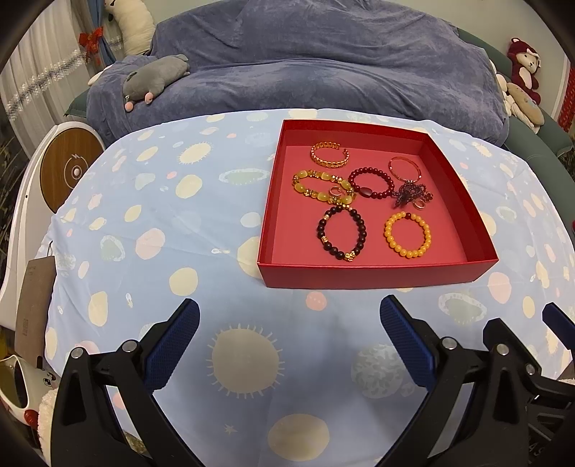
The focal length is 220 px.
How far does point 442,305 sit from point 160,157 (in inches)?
19.55

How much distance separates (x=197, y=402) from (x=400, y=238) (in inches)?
10.47

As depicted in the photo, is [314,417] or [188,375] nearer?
[314,417]

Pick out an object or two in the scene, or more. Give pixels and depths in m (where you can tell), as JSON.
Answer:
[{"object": "blue-covered sofa", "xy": [305, 61], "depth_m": 0.839}, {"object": "grey plush toy", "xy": [154, 75], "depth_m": 0.714}, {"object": "shallow red tray", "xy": [373, 276], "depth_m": 0.173}, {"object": "yellow-bead bracelet", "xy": [408, 234]}, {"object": "dark-bead bracelet", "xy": [341, 233]}, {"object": "thin rose bangle", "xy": [404, 169]}]

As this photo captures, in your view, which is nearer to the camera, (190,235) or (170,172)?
(190,235)

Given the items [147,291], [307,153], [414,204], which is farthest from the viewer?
[307,153]

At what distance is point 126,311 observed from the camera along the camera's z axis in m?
0.189

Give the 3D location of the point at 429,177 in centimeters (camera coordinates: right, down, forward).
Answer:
(22.3, -8.8, 28.8)

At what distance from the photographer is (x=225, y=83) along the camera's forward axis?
0.754 m

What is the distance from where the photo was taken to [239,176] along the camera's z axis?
0.990 ft

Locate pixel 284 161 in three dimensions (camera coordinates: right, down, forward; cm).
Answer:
(-0.5, -10.5, 31.3)

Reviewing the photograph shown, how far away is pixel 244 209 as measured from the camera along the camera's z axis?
0.265 m

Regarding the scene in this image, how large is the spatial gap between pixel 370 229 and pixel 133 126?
44.30 inches

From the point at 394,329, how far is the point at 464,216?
0.722ft

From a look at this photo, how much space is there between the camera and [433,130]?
14.97 inches

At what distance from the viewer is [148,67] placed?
2.280 ft

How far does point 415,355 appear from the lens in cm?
6.4

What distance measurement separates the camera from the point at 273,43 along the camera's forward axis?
862 mm
